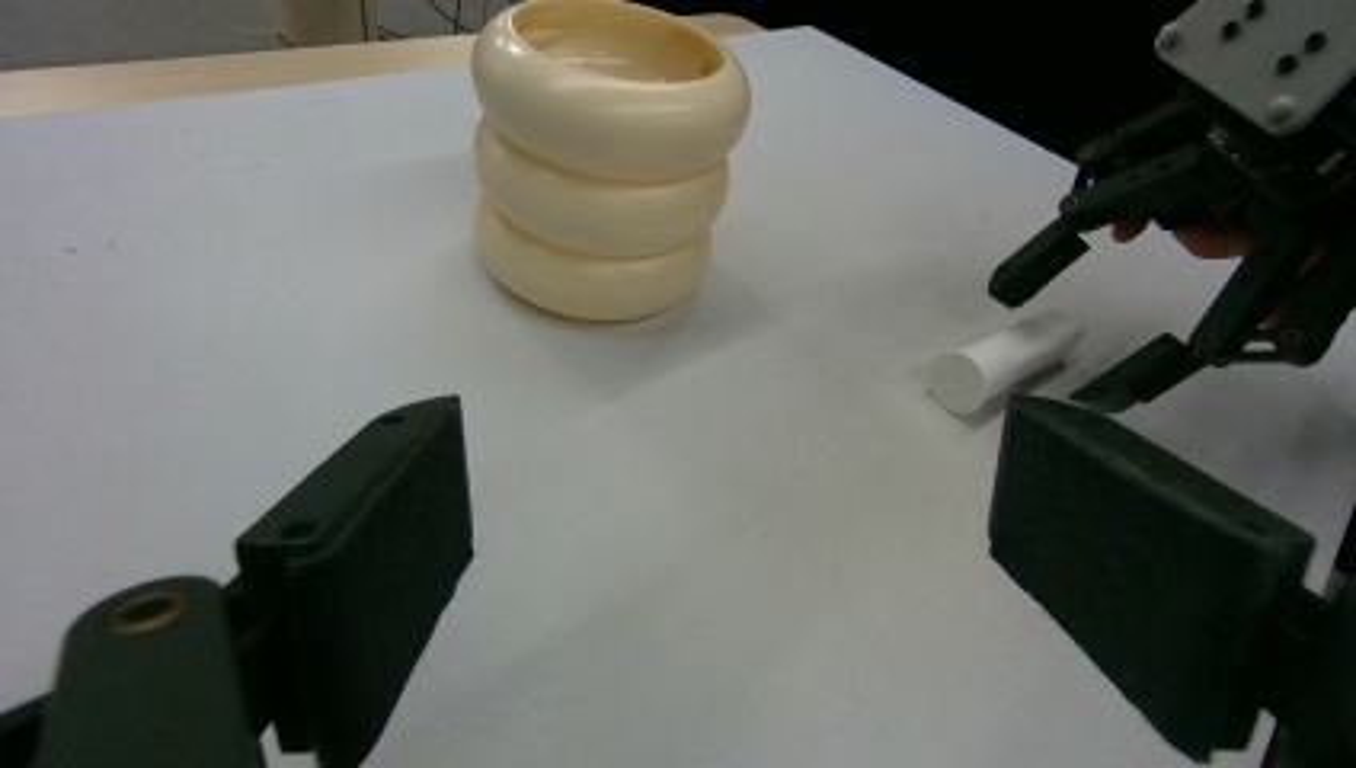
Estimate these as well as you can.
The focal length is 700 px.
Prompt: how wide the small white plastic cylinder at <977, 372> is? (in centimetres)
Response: 2.3 cm.

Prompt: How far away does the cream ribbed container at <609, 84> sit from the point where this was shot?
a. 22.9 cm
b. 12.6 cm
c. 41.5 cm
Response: a. 22.9 cm

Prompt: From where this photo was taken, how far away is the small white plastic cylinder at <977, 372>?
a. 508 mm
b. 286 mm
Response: b. 286 mm

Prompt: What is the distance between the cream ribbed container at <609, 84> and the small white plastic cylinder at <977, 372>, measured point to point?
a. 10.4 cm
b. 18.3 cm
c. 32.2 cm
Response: b. 18.3 cm

